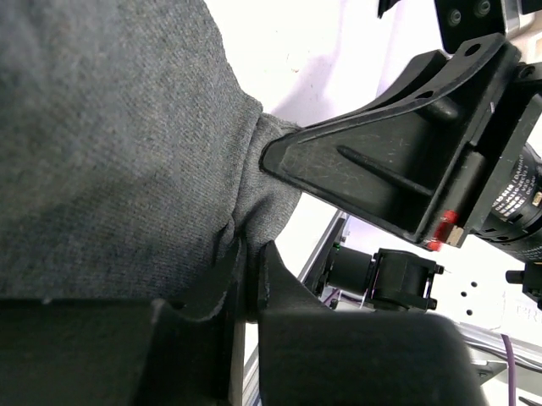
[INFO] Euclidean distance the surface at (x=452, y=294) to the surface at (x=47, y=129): 19 inches
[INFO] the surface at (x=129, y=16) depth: 3 inches
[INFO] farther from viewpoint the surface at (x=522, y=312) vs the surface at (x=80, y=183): the surface at (x=522, y=312)
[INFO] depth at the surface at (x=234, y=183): 5 inches
